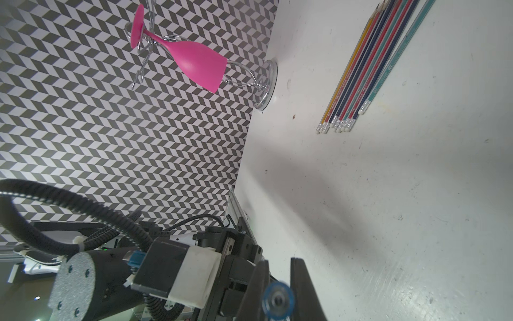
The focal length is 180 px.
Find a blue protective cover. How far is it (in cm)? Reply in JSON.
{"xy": [278, 301], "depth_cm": 6.6}
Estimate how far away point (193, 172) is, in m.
0.692
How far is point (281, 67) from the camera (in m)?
0.503
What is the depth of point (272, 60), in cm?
56.1
